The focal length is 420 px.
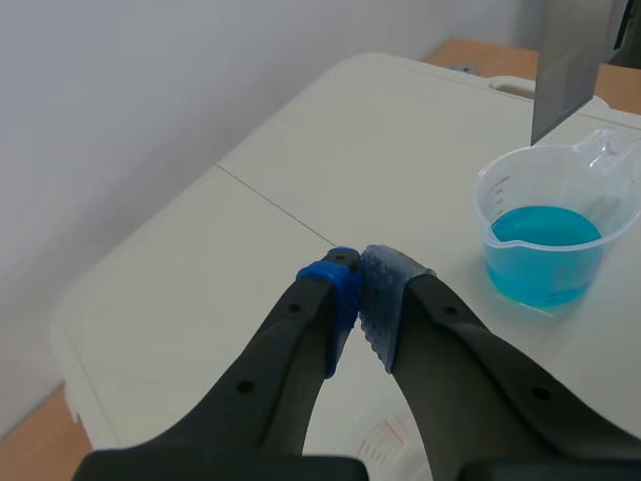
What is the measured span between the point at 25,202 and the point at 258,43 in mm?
405

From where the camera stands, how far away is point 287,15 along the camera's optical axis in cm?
66.9

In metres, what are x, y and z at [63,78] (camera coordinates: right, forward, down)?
(-0.313, 0.506, -0.198)

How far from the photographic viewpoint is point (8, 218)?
1.739 feet

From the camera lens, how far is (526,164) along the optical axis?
11.61 inches

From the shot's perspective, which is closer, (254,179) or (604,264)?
(604,264)

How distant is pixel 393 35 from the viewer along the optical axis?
0.840m

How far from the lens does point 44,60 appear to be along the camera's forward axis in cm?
48.6

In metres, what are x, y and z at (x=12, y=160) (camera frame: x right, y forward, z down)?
(-0.378, 0.507, -0.098)

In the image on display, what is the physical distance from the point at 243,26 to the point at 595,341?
0.607 m

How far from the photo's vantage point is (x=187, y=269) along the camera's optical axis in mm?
437

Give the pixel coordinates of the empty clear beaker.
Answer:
(387, 458)

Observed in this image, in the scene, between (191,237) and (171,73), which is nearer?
(191,237)

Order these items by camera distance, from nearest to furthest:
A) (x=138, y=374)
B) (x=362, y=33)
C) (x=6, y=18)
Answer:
(x=138, y=374), (x=6, y=18), (x=362, y=33)

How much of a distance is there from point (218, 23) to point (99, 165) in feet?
0.868

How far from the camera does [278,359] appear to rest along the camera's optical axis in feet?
0.216

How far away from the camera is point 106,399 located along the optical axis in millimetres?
367

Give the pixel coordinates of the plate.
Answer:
[572,53]

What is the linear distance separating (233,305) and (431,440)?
33.2 cm
